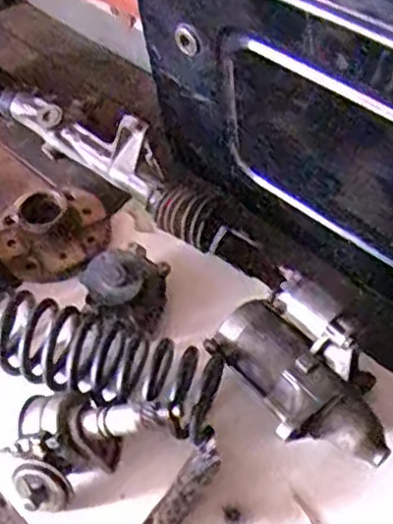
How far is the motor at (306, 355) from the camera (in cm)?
71.0
